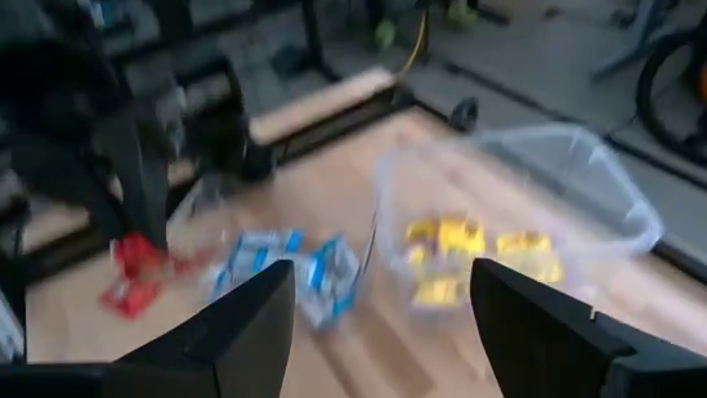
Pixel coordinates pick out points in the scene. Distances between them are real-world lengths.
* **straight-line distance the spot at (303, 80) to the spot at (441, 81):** 0.891 meters
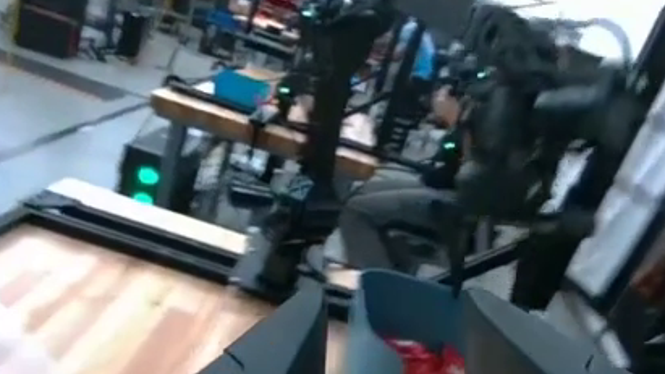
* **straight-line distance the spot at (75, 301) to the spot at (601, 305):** 3.332 meters
